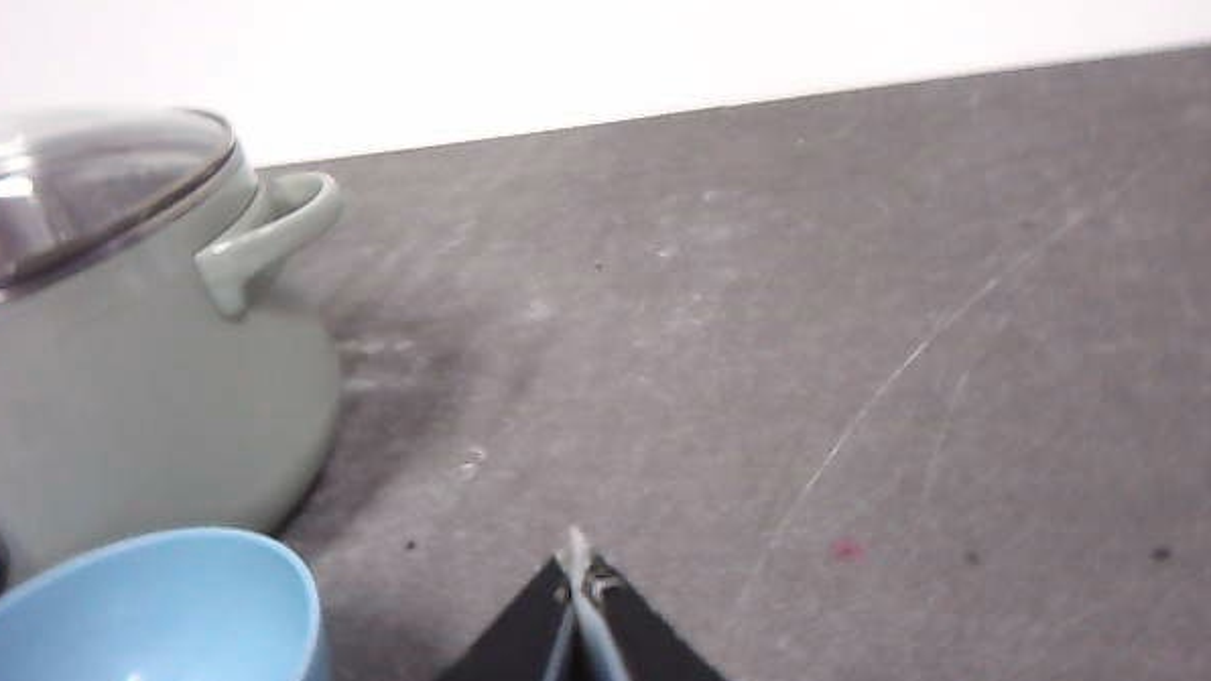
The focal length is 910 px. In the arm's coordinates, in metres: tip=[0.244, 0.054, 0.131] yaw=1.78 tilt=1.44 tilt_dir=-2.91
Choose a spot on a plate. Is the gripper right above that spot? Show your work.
Plate: pixel (116, 667)
Going straight down, the gripper lands: below the image
Gap right in the image ~ -0.162 m
Gap up in the image ~ 0.105 m
Image right, in the arm's axes = (cos(yaw), sin(yaw)) = (cos(1.78), sin(1.78)) = (-0.208, 0.978)
Image up, in the arm's axes = (-sin(yaw), cos(yaw)) = (-0.978, -0.208)
Move = gap right * image right + gap up * image up = -0.162 * (-0.208, 0.978) + 0.105 * (-0.978, -0.208) = (-0.069, -0.180) m
New position = tip + move = (0.244, 0.054) + (-0.069, -0.180) = (0.175, -0.126) m
Length of the move = sqrt((-0.069)**2 + (-0.180)**2) = 0.193 m
Lined up (within 0.02 m)? 0.193 >= 0.02, so no
